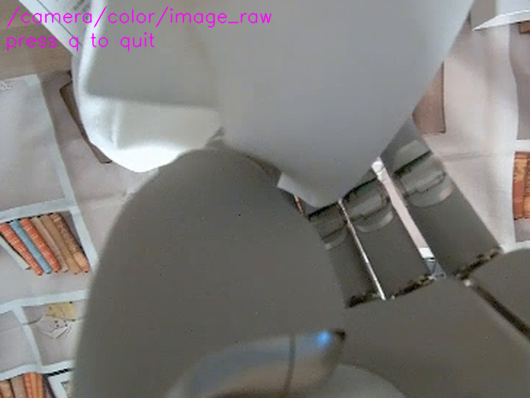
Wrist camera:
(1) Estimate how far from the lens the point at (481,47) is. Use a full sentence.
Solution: The camera sees the point at (481,47) at a depth of 44.5 centimetres.
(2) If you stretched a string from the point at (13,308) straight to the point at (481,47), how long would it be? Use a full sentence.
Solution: A straight line from the point at (13,308) to the point at (481,47) would be 92.7 centimetres long.
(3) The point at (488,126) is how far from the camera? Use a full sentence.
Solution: The picture puts the point at (488,126) at a depth of 45.9 centimetres.
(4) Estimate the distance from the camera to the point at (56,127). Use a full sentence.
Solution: In this image, the depth of the point at (56,127) is roughly 58.5 centimetres.
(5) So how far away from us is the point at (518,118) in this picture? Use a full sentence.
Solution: The camera is separated from the point at (518,118) by 44.9 centimetres.
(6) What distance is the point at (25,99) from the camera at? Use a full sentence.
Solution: From the viewpoint of this photo, the point at (25,99) is 58.4 centimetres away.
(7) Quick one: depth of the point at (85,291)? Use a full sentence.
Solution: In this image, the depth of the point at (85,291) is roughly 65.1 centimetres.
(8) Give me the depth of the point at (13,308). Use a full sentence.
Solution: The camera sees the point at (13,308) at a depth of 70.2 centimetres.
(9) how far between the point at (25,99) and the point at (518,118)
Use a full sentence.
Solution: Taking depth into account, the point at (25,99) and the point at (518,118) are 76.8 centimetres apart.
